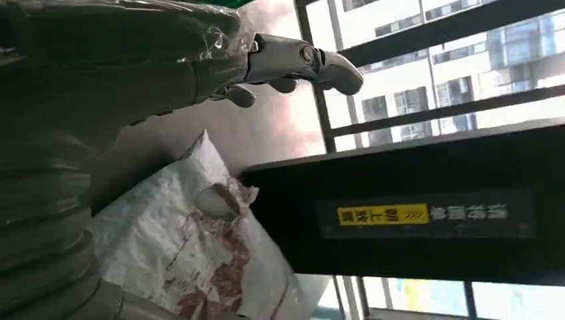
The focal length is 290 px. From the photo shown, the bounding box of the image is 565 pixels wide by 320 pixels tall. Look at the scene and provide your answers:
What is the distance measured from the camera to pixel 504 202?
0.265m

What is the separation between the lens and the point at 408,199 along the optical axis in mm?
302

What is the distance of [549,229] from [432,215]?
95 mm

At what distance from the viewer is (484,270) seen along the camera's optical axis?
0.285 m

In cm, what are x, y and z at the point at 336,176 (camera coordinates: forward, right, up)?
(33.4, 5.7, -1.7)

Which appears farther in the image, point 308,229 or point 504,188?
point 308,229

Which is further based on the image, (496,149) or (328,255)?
(328,255)

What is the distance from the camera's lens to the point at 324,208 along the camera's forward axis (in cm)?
34.8

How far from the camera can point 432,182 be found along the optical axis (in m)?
0.289

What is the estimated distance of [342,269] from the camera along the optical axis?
356mm

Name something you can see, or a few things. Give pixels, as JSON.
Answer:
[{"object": "parcel", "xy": [194, 261]}]

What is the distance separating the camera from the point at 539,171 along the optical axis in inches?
9.84

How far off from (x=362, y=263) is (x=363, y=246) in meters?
0.022

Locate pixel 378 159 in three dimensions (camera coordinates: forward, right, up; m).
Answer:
(0.307, 0.098, 0.003)

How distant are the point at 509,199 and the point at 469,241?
5.5cm

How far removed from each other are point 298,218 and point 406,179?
0.465 ft

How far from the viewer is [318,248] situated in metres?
0.365
